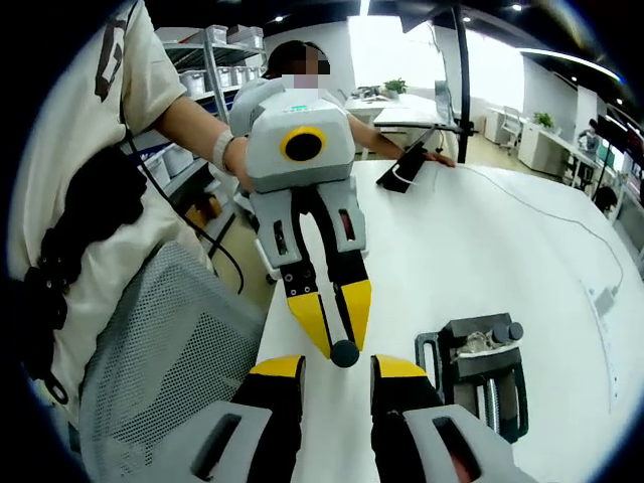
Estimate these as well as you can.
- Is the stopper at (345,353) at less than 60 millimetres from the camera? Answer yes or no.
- no
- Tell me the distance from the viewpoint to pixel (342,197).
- 159 millimetres
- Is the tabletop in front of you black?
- No, the tabletop is white.
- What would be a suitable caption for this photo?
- A person works with a hand-held gripper over a white table in a bright office.
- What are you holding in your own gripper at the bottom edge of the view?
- Nothing
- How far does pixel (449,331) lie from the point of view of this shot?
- 179 millimetres
